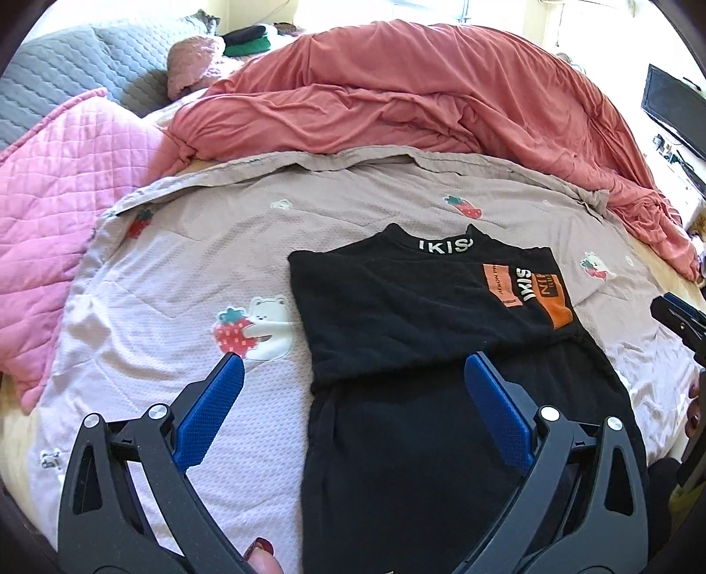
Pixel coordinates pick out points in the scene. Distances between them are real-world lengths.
The distance separating the point at (354, 472) and the point at (174, 211) is roughly 43.5 cm.
From the lens, the point at (472, 322) is about 25.8 cm away.
The range from the camera to the point at (482, 188) is 48.8 cm.
Compared with the point at (309, 272), the point at (398, 206) is farther from the lens by 13.2 cm.
The point at (354, 472) has a depth from the camera of 16.9 cm.
The point at (187, 361) and the point at (174, 211) differ in depth, and the closer of them is the point at (187, 361).
